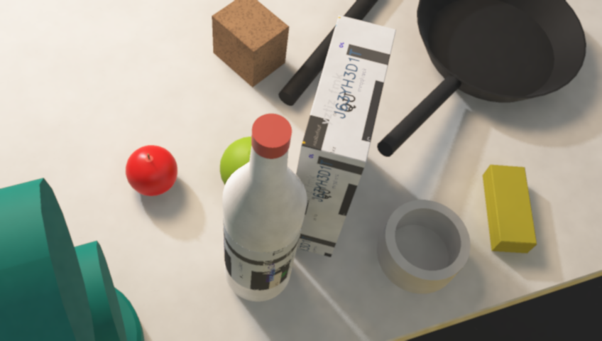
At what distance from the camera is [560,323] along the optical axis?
5.326 feet

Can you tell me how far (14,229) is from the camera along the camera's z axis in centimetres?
31.3

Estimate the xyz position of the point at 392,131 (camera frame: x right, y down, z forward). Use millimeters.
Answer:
(109, -47, 768)

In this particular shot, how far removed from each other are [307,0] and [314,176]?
0.430 meters

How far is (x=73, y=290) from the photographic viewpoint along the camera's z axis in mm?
354

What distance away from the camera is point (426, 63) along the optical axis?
911mm

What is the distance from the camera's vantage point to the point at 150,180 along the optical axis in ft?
2.401

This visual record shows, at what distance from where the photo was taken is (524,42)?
0.941m

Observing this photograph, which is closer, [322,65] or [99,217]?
[99,217]

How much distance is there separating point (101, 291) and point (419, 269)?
0.344 metres

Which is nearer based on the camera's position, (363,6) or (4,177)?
(4,177)

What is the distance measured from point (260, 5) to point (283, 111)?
139 millimetres

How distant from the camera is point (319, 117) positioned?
1.885 ft

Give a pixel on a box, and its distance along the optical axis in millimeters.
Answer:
[250, 40], 805 millimeters

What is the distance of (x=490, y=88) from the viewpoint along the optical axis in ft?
2.936

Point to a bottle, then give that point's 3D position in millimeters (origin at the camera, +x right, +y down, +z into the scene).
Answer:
(263,214), at (-32, 37, 545)

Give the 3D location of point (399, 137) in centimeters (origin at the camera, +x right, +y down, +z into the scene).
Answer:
(11.6, -3.9, 76.2)

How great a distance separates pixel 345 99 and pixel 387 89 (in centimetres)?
31.0

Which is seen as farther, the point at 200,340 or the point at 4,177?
the point at 4,177
